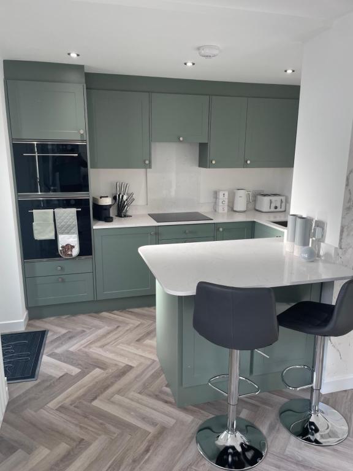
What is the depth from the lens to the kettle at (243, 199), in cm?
458.6
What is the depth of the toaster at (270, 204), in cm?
461.7
